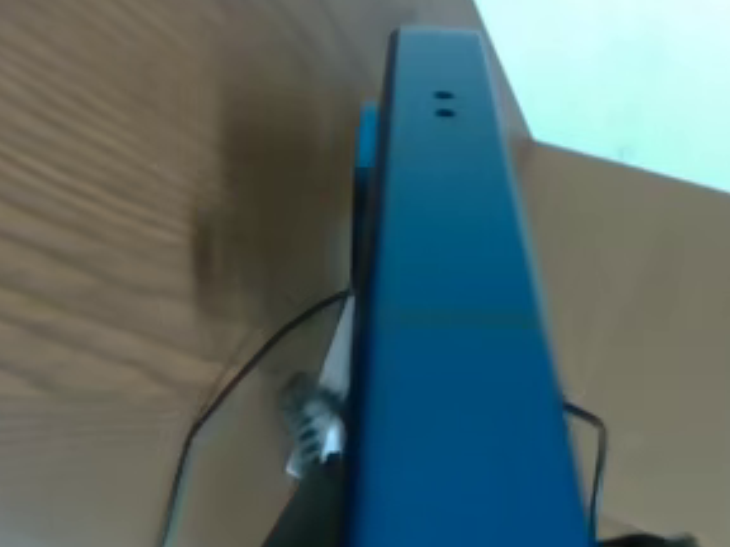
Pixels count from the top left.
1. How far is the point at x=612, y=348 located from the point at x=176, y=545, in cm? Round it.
approx. 63 cm
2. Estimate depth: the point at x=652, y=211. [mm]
approx. 1002 mm
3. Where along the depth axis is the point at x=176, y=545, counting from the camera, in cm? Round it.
approx. 53 cm
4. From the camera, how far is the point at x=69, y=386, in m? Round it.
approx. 0.38 m
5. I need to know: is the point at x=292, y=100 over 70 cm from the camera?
no
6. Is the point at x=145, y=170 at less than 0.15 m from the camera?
no
